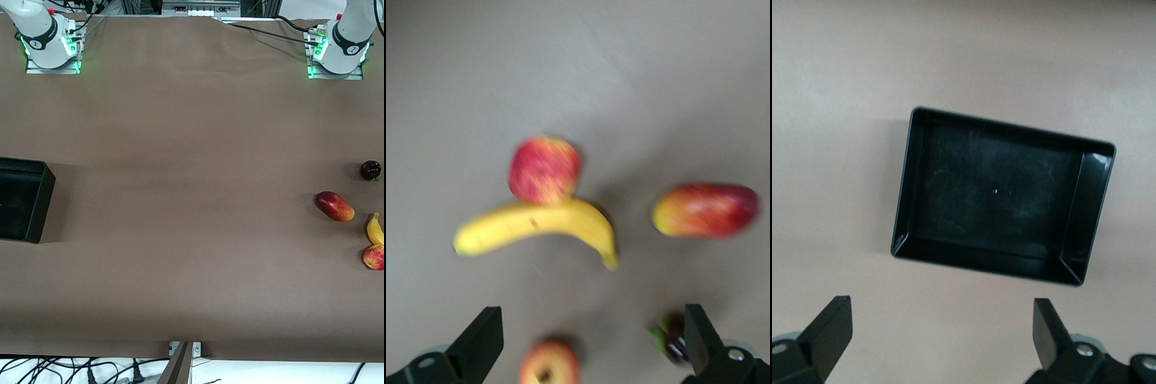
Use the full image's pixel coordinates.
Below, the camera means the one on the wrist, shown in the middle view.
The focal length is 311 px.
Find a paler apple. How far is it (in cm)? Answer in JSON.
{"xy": [547, 364], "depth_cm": 36.5}
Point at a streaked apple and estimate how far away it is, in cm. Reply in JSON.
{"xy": [545, 169], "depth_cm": 30.5}
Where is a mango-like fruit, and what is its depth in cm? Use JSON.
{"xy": [707, 210], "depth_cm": 33.7}
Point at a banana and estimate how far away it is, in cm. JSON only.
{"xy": [540, 229], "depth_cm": 34.7}
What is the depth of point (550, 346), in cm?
39.1
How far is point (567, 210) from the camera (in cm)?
34.5
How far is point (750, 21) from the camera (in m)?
0.340
